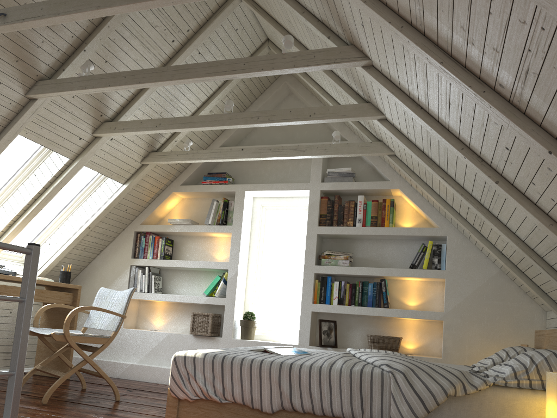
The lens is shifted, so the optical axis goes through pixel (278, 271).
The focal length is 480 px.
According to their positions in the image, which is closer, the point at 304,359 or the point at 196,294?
the point at 304,359

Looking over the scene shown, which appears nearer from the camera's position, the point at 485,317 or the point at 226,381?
the point at 226,381

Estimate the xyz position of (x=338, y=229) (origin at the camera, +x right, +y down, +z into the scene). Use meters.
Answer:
(0.50, -0.34, 3.99)

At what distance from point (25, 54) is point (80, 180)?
151cm

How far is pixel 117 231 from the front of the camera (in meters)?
4.62

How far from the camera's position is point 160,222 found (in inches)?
189

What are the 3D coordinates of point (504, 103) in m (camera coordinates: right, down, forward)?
(0.71, -0.53, 1.50)

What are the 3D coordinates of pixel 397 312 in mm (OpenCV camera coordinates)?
(935, 325, 3746)

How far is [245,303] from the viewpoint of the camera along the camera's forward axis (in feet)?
14.4

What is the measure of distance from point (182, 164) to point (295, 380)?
2986 mm

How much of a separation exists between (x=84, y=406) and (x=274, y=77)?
313 cm

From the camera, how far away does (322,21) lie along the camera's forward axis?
2.39 m

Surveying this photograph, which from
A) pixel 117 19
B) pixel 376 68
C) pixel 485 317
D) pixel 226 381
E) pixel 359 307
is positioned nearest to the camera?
pixel 226 381

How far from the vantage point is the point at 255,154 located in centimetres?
373

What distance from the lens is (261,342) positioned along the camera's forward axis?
4.07 m

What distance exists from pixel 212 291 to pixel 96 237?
1.22 metres

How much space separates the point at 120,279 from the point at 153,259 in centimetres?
40

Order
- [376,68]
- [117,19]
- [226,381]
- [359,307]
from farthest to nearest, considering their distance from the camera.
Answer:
[359,307] > [117,19] > [376,68] > [226,381]

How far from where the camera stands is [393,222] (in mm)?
3912

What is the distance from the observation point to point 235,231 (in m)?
4.29

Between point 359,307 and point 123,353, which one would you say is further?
point 123,353

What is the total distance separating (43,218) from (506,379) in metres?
3.90

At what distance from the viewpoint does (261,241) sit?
178 inches
